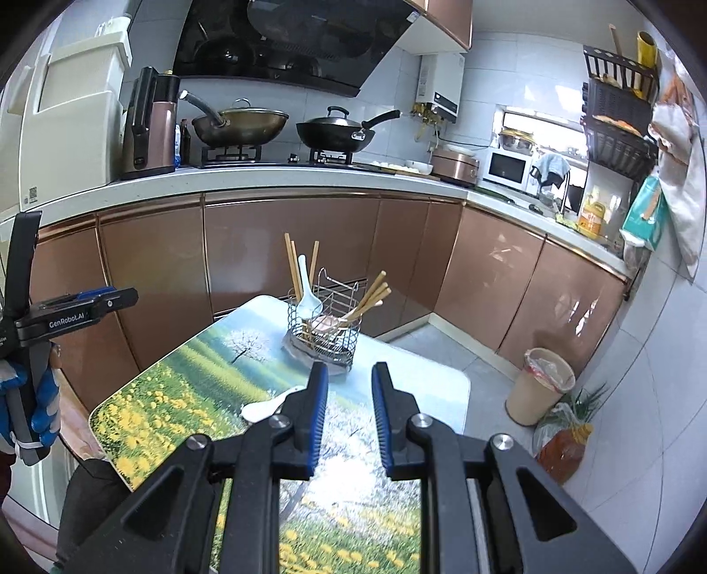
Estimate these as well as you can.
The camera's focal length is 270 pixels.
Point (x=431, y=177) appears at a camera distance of one hundred forty centimetres.
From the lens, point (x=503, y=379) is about one hundred twenty-two centimetres away.
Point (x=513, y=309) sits one hundred fourteen centimetres from the camera.
